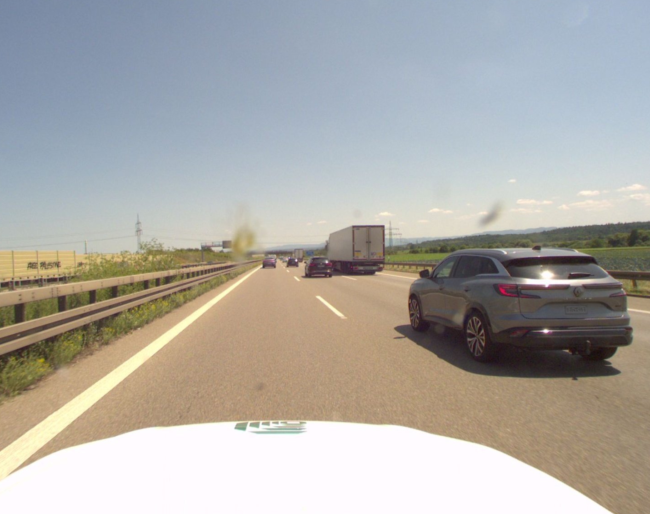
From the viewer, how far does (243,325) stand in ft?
32.8

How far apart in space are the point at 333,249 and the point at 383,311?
3385cm

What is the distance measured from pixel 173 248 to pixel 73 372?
34.7 ft

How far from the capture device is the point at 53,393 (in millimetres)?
4732

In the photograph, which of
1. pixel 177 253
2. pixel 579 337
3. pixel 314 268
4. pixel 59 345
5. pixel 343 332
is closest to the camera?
pixel 579 337

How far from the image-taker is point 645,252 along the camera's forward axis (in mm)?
5239

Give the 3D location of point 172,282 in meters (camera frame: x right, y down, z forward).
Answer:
(-5.59, 0.90, 15.44)

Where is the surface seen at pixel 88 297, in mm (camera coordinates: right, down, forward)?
(-5182, 881, 9008)

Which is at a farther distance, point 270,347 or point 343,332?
point 343,332

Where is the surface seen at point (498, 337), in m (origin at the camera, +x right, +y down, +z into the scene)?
(2.23, 1.03, 6.18)

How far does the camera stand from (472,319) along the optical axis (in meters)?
6.93

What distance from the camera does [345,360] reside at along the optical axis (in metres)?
6.57

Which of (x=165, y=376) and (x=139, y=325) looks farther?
(x=139, y=325)

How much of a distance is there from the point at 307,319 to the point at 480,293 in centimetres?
520

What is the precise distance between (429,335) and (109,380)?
5.85 metres

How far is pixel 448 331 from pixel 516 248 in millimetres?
1989

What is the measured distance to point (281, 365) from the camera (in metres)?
6.23

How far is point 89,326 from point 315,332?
14.2ft

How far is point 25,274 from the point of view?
4581 cm

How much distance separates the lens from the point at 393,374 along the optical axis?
5.90 metres

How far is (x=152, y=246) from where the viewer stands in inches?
595

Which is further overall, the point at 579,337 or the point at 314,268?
the point at 314,268

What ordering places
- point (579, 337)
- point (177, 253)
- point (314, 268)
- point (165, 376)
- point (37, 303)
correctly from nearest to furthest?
point (579, 337)
point (165, 376)
point (37, 303)
point (177, 253)
point (314, 268)
